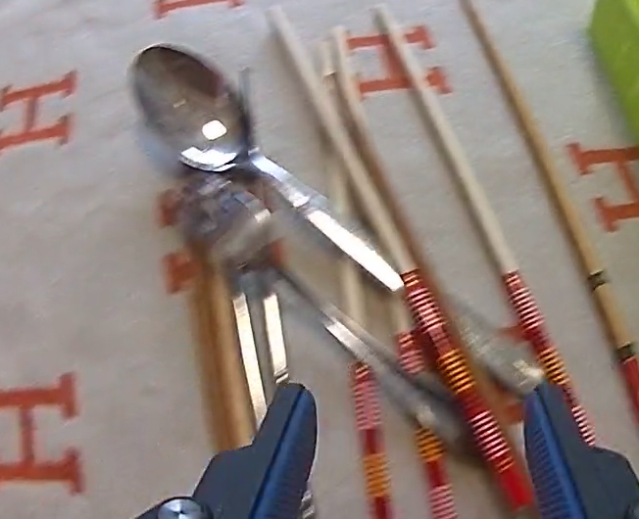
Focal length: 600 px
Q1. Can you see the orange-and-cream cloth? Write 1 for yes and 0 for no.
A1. 1

